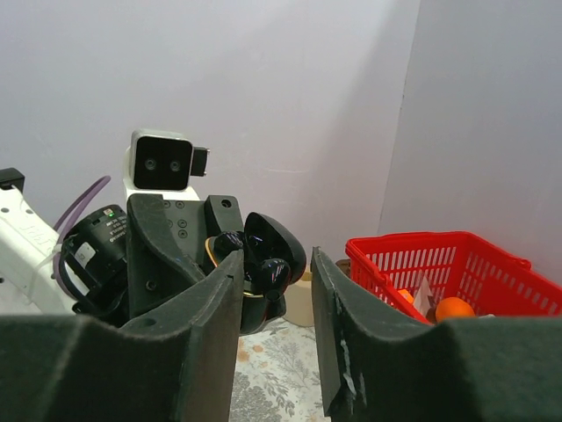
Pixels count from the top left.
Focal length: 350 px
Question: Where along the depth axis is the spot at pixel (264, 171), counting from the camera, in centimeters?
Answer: 81.0 cm.

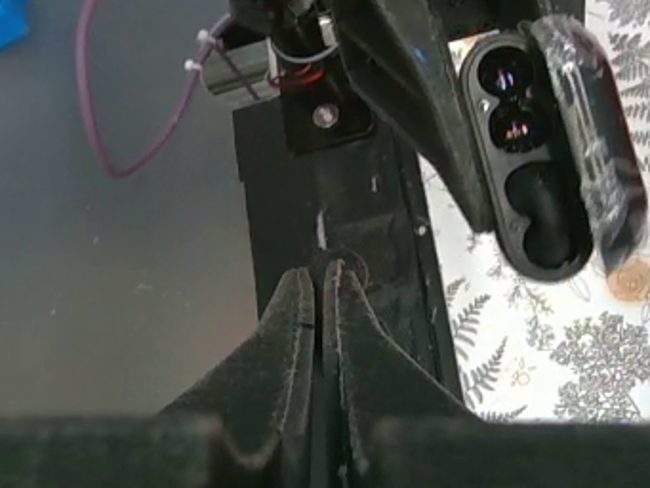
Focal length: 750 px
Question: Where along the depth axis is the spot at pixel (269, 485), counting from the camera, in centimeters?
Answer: 4.6 cm.

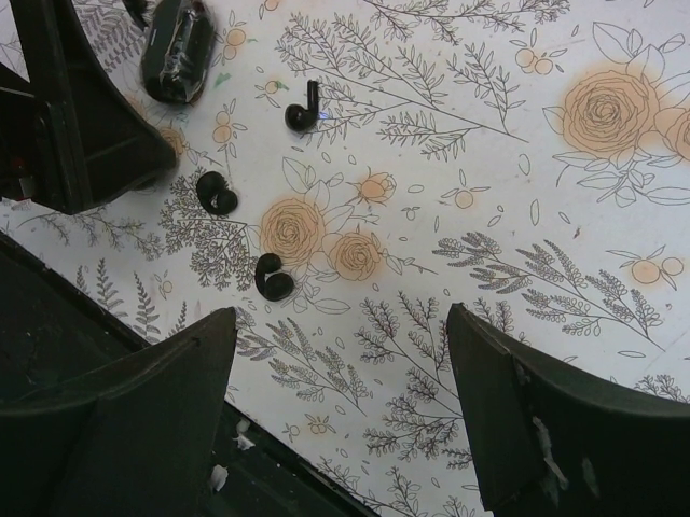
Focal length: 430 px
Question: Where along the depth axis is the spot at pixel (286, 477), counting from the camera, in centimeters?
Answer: 24.4 cm.

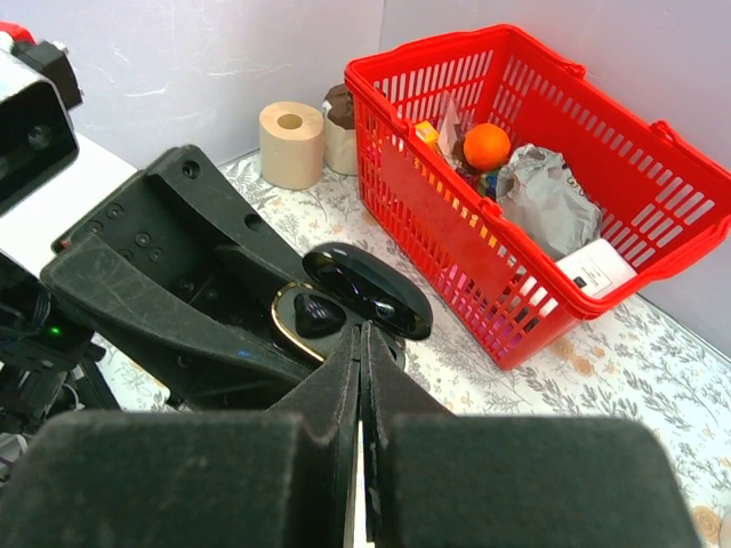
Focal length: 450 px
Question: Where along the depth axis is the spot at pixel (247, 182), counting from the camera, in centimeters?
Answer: 78.4 cm.

